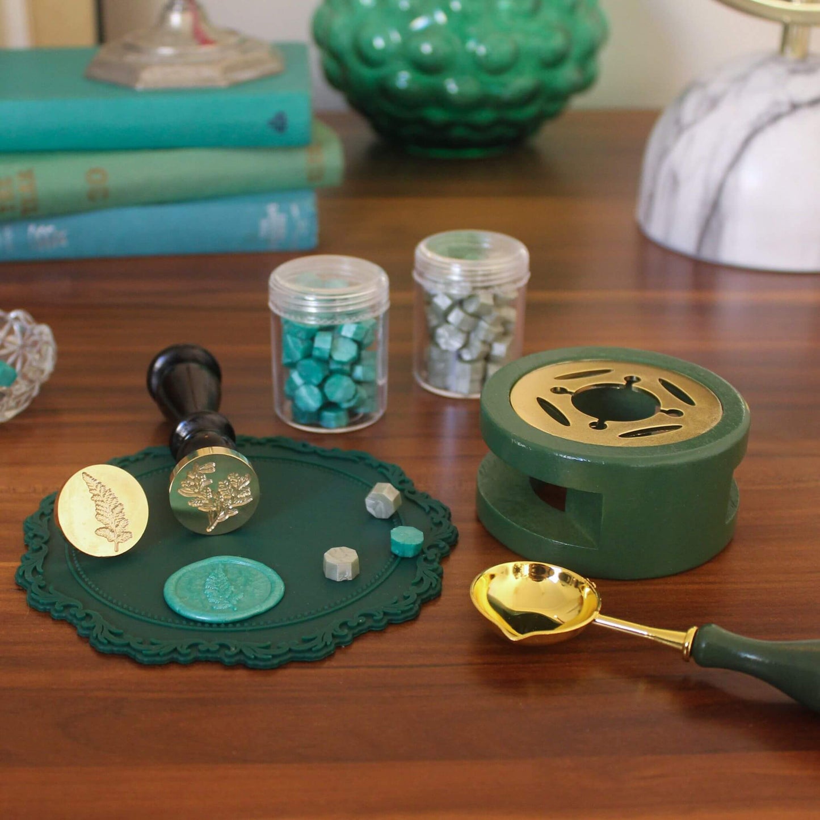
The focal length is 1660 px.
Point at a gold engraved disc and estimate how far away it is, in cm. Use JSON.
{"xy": [615, 403], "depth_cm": 49.5}
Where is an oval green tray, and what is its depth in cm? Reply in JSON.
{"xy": [268, 539], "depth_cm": 47.0}
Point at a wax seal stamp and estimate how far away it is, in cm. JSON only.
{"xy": [202, 443], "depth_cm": 47.5}
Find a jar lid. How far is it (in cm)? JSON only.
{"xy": [329, 289], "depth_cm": 52.3}
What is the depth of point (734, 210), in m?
0.665
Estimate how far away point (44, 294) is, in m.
0.638
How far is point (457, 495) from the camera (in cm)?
49.6
